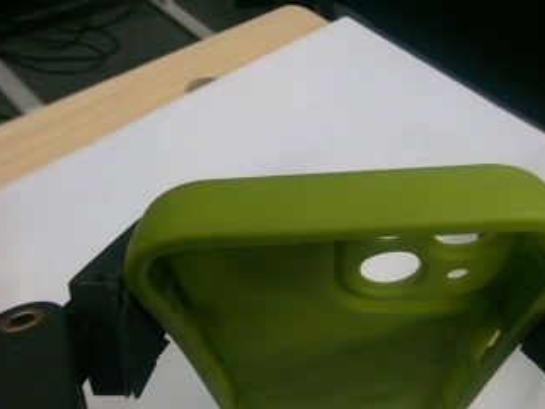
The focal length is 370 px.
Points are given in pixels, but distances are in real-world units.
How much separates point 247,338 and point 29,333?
0.045 meters

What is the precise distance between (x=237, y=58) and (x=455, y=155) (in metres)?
0.299

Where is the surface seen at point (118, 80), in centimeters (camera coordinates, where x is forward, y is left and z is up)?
(44.9, 18.1, 14.6)

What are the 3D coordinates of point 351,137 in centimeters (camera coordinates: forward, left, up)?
(39.4, -8.6, 7.3)

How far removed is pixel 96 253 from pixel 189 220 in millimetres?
272

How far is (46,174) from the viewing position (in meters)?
0.340

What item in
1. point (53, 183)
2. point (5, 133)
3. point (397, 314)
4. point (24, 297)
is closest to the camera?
point (397, 314)

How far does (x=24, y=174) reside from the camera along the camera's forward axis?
364mm

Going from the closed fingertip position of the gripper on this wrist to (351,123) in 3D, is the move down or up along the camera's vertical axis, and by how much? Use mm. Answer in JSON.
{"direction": "up", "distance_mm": 97}

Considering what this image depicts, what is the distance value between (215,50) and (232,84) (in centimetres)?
10.3

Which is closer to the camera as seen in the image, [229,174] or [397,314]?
[397,314]

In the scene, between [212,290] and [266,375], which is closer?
[212,290]

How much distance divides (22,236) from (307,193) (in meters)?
0.316

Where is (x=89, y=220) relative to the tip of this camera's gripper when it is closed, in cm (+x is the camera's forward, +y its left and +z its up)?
(20.3, 16.8, -0.6)

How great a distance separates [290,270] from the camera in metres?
0.074

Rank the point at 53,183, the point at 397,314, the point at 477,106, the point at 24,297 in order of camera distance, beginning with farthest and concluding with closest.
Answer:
the point at 477,106
the point at 53,183
the point at 24,297
the point at 397,314

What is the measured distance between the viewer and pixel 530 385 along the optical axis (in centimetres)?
26.2

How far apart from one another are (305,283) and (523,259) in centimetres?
4.3

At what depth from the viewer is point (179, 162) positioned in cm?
35.7

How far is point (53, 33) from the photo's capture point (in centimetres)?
157.1

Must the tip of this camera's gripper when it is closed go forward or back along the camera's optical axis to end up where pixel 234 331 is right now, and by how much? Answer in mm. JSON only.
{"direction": "back", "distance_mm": 24}

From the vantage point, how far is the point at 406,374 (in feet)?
0.334

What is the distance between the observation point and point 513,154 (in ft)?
1.305

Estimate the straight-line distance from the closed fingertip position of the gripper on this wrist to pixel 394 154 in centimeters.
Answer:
29.9

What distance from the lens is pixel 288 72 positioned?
1.469 ft

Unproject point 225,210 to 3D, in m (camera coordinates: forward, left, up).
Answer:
(0.062, 0.008, -0.001)

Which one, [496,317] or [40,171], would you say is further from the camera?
[40,171]
